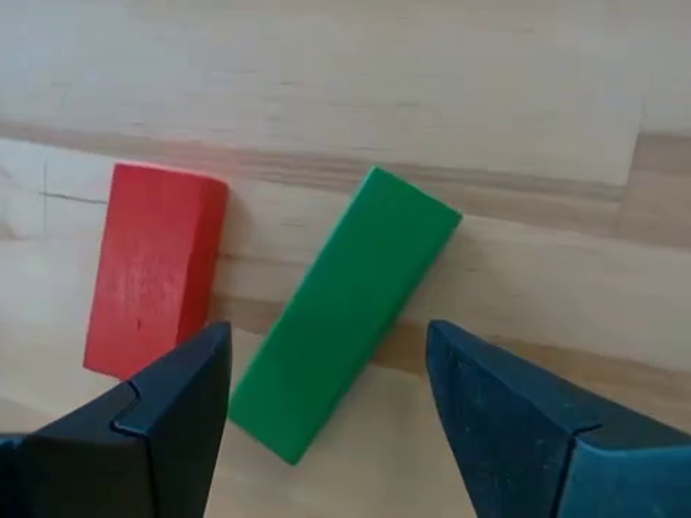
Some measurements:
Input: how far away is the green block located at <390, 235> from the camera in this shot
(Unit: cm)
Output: 11.4cm.
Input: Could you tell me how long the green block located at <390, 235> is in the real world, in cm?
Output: 7.6cm.
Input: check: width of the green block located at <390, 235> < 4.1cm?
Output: Yes.
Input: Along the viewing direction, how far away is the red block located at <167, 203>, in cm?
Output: 13.0cm.
